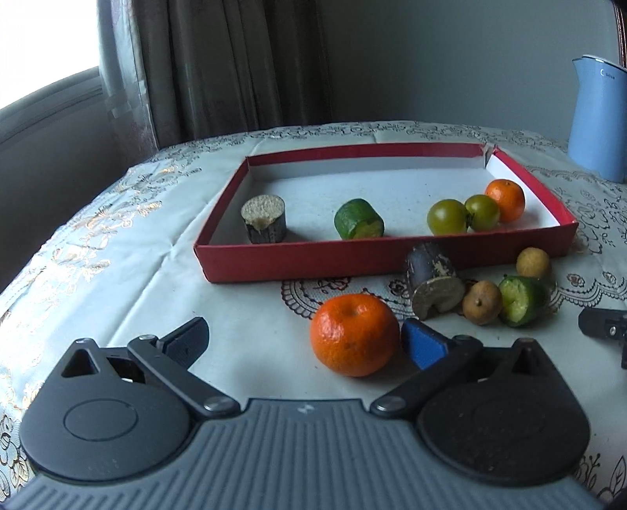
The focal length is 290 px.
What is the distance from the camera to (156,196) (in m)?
0.371

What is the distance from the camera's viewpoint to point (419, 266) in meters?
0.162

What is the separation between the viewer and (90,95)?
0.556 meters

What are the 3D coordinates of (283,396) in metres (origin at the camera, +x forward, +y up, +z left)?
(0.136, -0.075, 0.011)

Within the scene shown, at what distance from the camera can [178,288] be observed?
0.694 ft

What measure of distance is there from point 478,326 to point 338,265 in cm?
10.0

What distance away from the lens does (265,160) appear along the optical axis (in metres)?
0.337

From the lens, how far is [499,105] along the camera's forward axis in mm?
822

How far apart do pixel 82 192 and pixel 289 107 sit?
824 millimetres

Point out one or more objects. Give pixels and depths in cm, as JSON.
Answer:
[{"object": "red tray", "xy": [392, 255], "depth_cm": 18.2}, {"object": "green cut fruit", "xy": [359, 219], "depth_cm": 20.2}, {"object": "curtain", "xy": [220, 70], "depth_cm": 69.2}, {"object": "small orange", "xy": [505, 199], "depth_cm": 21.4}]

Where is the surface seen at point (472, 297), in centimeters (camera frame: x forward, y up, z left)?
(14.7, -2.7, -9.6)

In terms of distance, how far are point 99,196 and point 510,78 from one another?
128.1 centimetres

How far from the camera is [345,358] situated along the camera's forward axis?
0.128 m

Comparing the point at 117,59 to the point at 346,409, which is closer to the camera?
the point at 346,409

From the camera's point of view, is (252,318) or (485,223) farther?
(485,223)

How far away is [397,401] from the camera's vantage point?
2.44 inches

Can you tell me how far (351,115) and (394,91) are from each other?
0.769 ft
